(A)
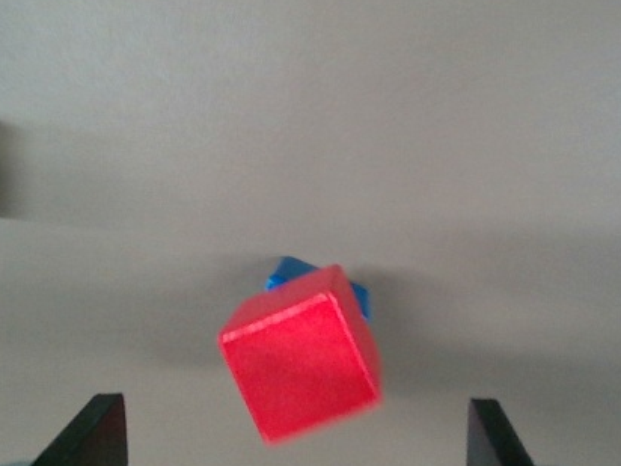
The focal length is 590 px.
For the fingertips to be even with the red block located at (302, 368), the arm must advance 50 millimeters.
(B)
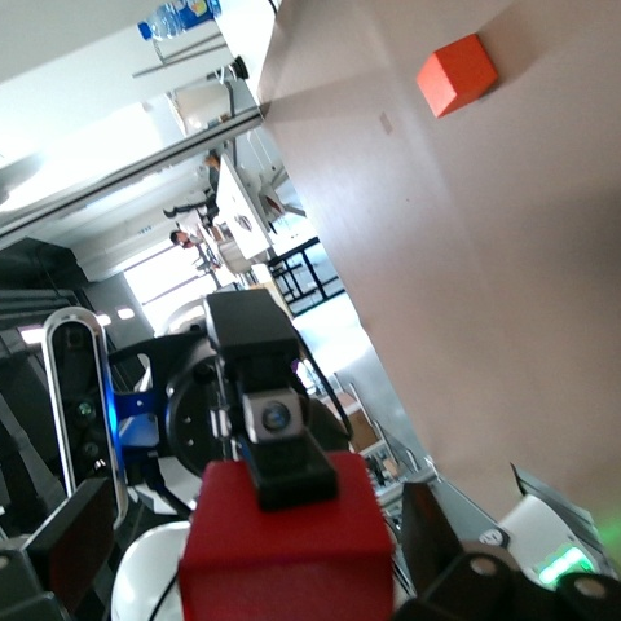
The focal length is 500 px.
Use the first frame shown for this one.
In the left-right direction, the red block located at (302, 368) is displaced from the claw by 3 millimeters to the left.
